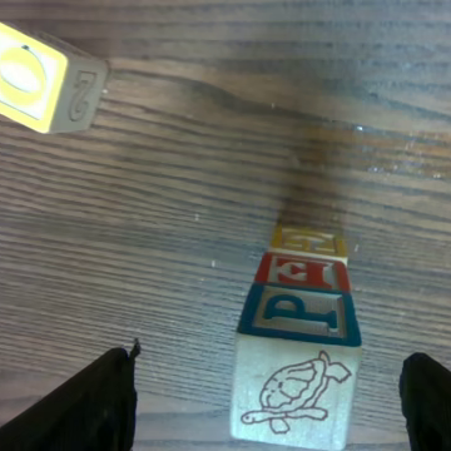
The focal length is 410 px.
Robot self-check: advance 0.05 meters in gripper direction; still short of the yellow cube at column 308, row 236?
yep

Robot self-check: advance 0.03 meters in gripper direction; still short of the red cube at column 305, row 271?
yep

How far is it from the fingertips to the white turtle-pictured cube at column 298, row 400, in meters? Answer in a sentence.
The fingertips are 0.009 meters from the white turtle-pictured cube at column 298, row 400.

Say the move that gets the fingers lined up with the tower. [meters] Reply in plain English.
0.005 meters to the right and 0.008 meters up, then it's aligned.

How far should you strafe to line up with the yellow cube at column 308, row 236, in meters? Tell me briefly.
0.012 meters to the right, approximately.

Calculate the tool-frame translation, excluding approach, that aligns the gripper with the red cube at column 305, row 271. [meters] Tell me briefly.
Approximately 0.009 meters to the right and 0.001 meters up.

